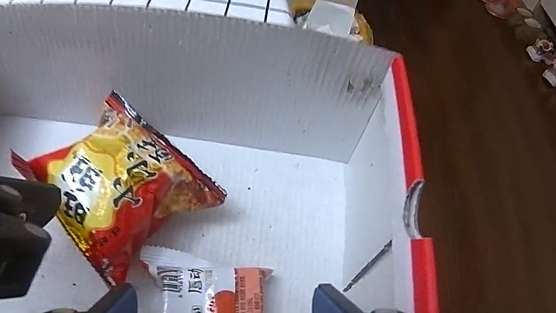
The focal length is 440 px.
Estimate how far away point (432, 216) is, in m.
1.175
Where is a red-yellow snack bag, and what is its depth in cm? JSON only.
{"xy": [122, 179], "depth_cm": 22.1}
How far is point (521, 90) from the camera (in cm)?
154.6
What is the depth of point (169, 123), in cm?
29.8
